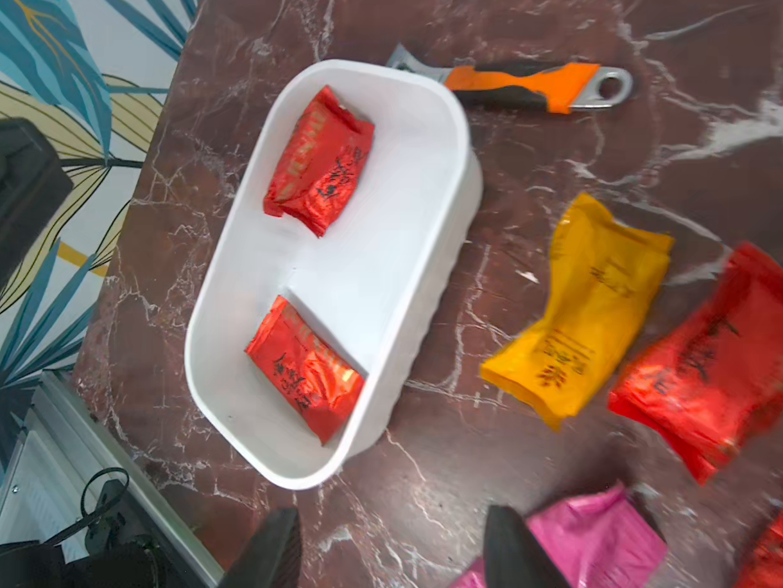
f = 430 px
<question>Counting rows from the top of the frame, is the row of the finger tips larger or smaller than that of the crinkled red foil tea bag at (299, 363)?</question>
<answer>larger</answer>
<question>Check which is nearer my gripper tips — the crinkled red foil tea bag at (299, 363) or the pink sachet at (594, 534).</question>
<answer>pink sachet</answer>
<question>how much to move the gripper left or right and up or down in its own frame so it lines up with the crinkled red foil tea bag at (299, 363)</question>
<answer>left: 70 mm, then down: 111 mm</answer>
